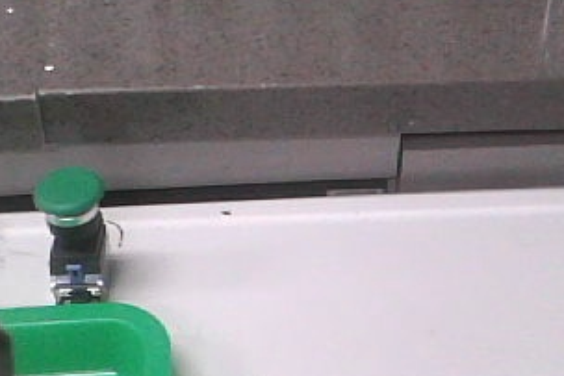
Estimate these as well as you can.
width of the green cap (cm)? Roughly 3.9 cm.
